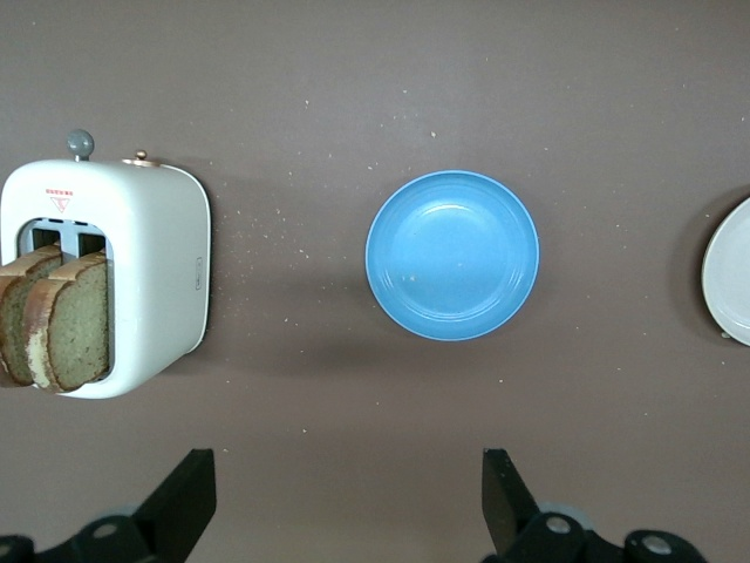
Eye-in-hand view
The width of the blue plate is 0.199 metres.
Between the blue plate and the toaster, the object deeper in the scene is the blue plate.
